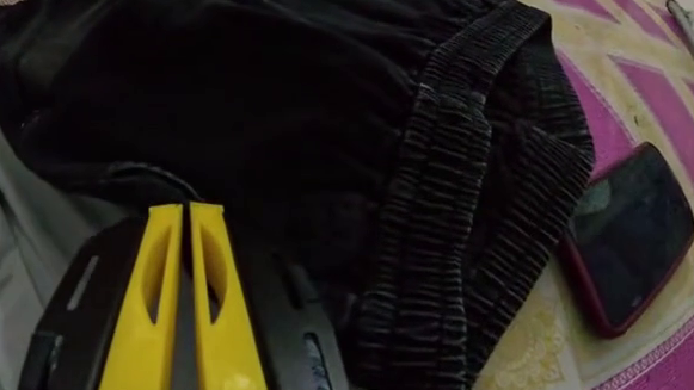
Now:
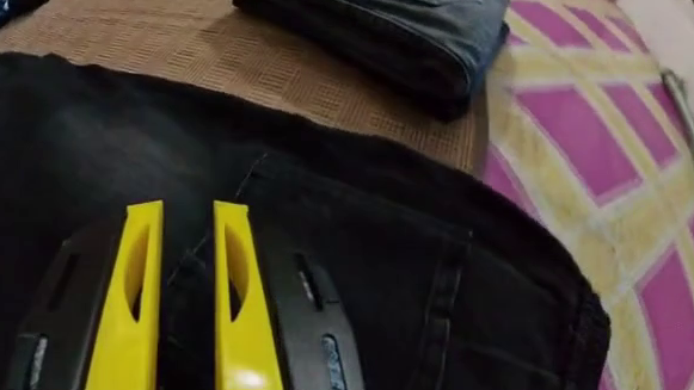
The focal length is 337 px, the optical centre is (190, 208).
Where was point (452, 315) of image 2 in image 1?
out of view
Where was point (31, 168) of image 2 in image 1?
out of view
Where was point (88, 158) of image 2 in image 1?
out of view
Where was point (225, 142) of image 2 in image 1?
out of view
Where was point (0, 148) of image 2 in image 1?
out of view
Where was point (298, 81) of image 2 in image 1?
out of view
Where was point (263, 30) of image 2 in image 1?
out of view
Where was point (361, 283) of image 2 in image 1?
out of view
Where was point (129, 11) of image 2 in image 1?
out of view
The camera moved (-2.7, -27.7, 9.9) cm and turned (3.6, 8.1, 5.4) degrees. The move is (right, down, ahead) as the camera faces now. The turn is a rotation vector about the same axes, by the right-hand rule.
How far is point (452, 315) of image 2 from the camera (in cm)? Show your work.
In image 1: out of view, so can't triangulate
Estimated depth ≈ 18.1 cm
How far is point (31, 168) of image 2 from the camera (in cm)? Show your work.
In image 1: out of view, so can't triangulate
Estimated depth ≈ 34.6 cm
